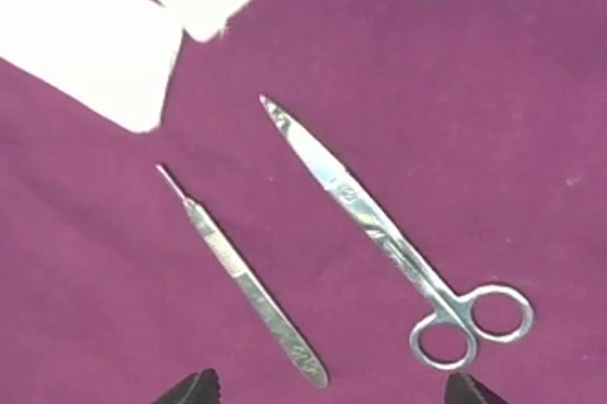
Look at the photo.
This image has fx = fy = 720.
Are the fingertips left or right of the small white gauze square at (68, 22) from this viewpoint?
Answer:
right
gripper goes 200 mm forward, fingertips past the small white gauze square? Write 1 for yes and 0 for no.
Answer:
1
